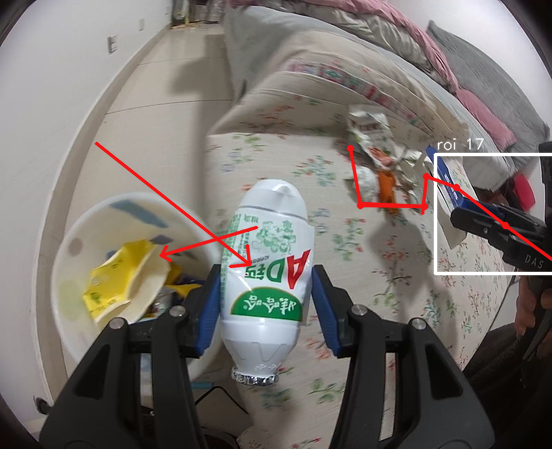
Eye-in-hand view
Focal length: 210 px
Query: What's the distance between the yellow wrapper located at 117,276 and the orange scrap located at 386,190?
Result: It comes to 12.8 in.
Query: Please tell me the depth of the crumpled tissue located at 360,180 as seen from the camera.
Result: I'd say 8.3 in.
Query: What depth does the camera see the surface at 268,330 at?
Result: Estimated at 3.6 in.
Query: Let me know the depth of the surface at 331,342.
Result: It's roughly 2.8 in from the lens.
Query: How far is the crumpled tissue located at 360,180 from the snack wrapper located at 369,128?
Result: Best guess: 3.8 in.
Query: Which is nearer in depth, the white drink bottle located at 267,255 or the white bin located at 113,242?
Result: The white drink bottle, it seems.
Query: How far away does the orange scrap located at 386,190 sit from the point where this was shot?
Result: 8.7 in.
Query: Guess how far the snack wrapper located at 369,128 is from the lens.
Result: 9.7 in, roughly.
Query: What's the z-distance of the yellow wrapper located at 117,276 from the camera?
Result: The yellow wrapper located at 117,276 sits about 7.4 in away.
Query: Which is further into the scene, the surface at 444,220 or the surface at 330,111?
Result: The surface at 330,111, I'd say.
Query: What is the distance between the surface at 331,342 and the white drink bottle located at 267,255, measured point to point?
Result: 2.2 in
